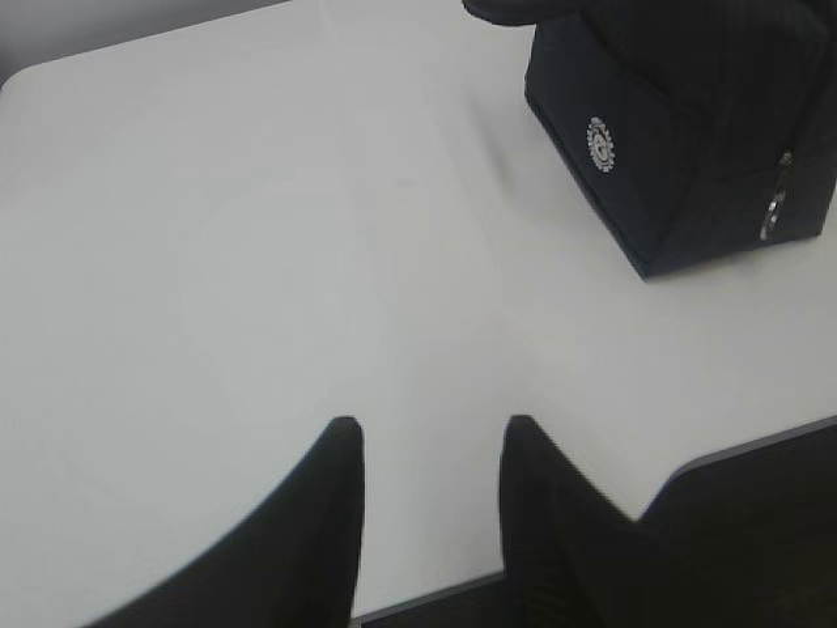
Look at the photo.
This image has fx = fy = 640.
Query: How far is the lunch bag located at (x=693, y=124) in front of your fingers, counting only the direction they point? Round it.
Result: 24 centimeters
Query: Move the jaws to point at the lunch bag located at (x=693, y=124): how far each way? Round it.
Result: right by 14 centimeters, up by 4 centimeters
